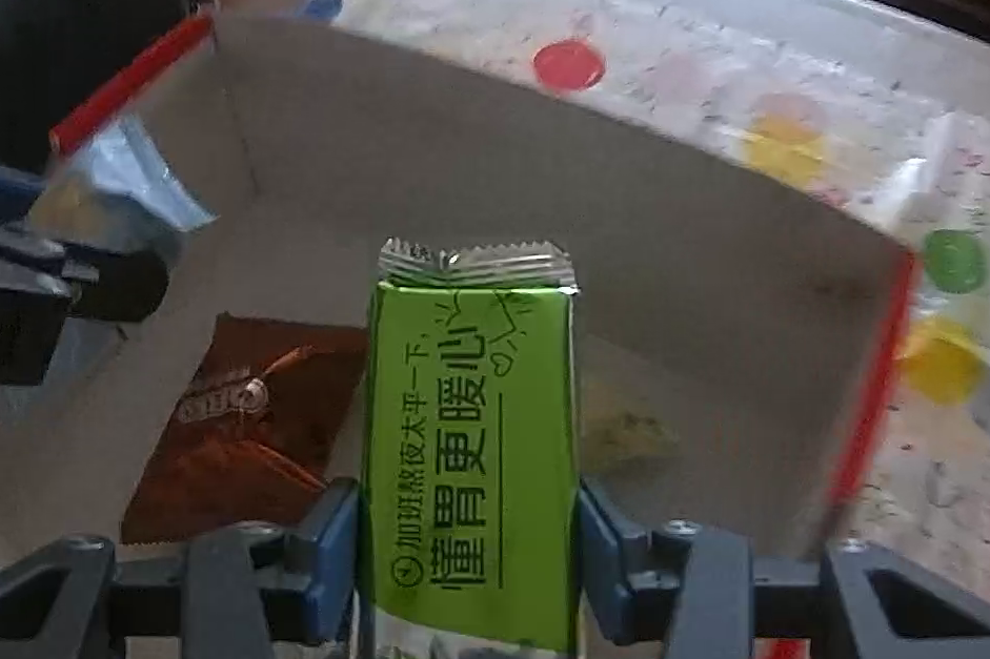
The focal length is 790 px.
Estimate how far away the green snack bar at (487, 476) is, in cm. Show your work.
Real size ~ 3.9 cm
Edge pixels: (361, 475), (579, 478)
Size in pixels = sqrt((579 - 361)**2 + (478 - 475)**2) = 218 px
Depth = focal length * real size / size in pixels = 790 * 3.9 / 218 = 14.1 cm
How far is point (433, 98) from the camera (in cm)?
27.2
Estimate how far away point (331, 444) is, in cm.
26.8
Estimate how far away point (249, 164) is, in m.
0.36
